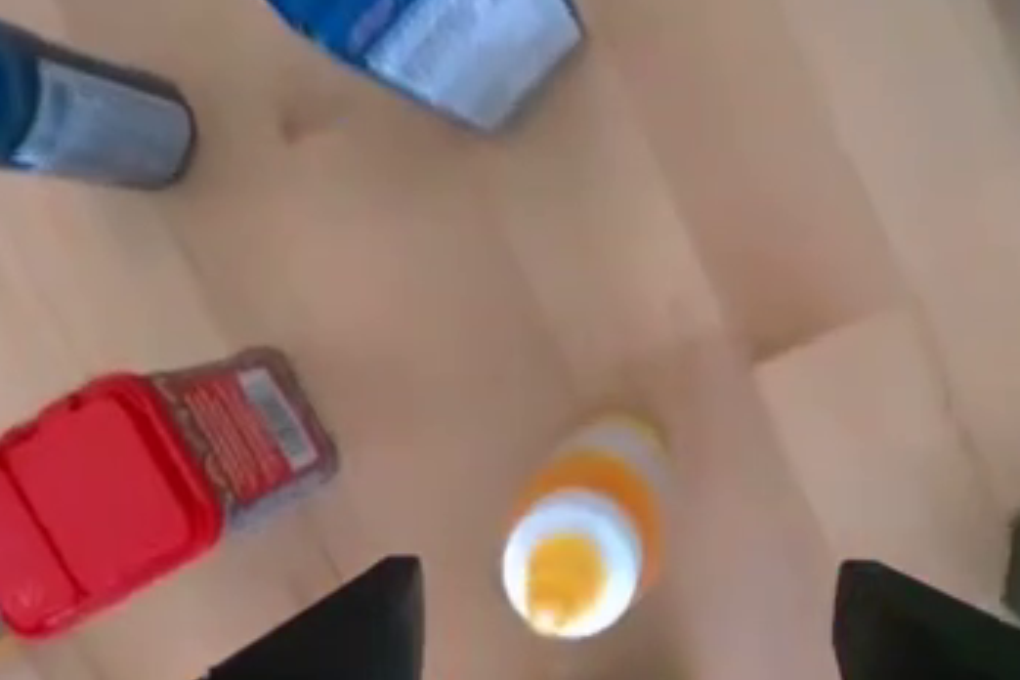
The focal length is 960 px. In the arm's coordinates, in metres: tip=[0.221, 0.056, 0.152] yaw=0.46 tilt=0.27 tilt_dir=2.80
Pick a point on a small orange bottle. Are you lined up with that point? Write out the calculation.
Small orange bottle: pixel (584, 552)
Where the gripper would land: (699, 407)
Offset right in the picture ≈ -0.017 m
Offset up in the picture ≈ -0.015 m
Picture right, in the arm's axes = (cos(yaw), sin(yaw)) = (cos(0.46), sin(0.46)) = (0.896, 0.444)
Picture up, in the arm's axes = (-sin(yaw), cos(yaw)) = (-0.444, 0.896)
Move = offset right · picture right + offset up · picture up = -0.017 · (0.896, 0.444) + (-0.015) · (-0.444, 0.896) = (-0.009, -0.021) m
Target = tip + move = (0.221, 0.056) + (-0.009, -0.021) = (0.212, 0.035) m
Length of the move = √((-0.009)² + (-0.021)²) = 0.023 m
Lined up (within 0.02 m)? 0.023 ≥ 0.02, so no
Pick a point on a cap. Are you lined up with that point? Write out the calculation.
Cap: pixel (74, 505)
Where the gripper would land: (699, 407)
Offset right in the picture ≈ -0.138 m
Offset up in the picture ≈ -0.015 m
Picture right, in the arm's axes = (cos(yaw), sin(yaw)) = (cos(0.46), sin(0.46)) = (0.896, 0.444)
Picture up, in the arm's axes = (-sin(yaw), cos(yaw)) = (-0.444, 0.896)
Move = offset right · picture right + offset up · picture up = -0.138 · (0.896, 0.444) + (-0.015) · (-0.444, 0.896) = (-0.117, -0.075) m
Target = tip + move = (0.221, 0.056) + (-0.117, -0.075) = (0.104, -0.019) m
Length of the move = √((-0.117)² + (-0.075)²) = 0.139 m
Lined up (within 0.02 m)? 0.139 ≥ 0.02, so no
